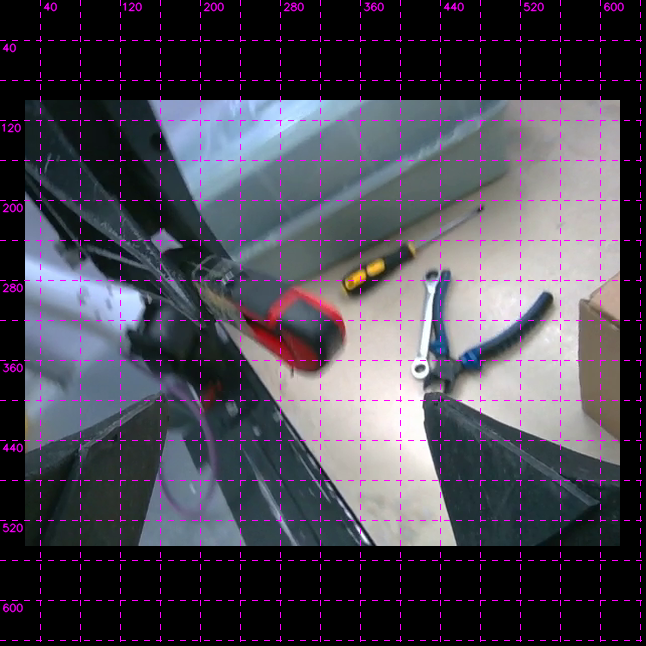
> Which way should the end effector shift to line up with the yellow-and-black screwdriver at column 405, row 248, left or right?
It's right for the yellow-and-black screwdriver at column 405, row 248.
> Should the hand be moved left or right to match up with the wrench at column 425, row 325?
Should be right.
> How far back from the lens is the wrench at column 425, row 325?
It's 488 mm away.
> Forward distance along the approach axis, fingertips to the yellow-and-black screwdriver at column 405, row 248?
Roughly 347 mm ahead of the tips.
